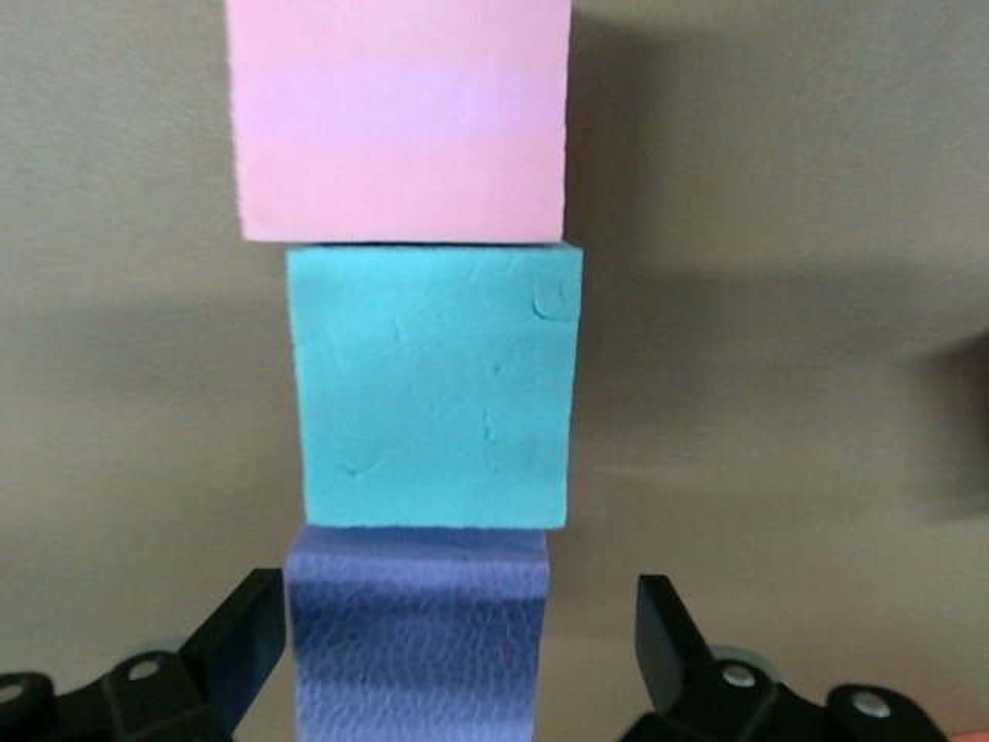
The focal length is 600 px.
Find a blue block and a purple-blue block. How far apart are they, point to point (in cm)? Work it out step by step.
Blue block: pixel (438, 351), depth ≈ 12.3 cm
Purple-blue block: pixel (418, 622), depth ≈ 13.9 cm
Offset across the image ≈ 6.2 cm
Depth offset = 13.9 - 12.3 = 1.6 cm
Total distance = sqrt(offset across the image^2 + depth offset^2) = sqrt(6.2^2 + 1.6^2) = 6.4 cm
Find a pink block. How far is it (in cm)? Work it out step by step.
Pixel: (396, 119)
Edge pixels: (234, 121), (563, 121)
Apparent size = 563 - 234 = 329 px
True size ≈ 6.0 cm
Depth = focal length * true size / apparent size = 600 * 6.0 / 329 = 10.9 cm
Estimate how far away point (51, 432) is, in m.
0.192
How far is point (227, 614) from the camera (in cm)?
12.6
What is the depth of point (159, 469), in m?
0.195
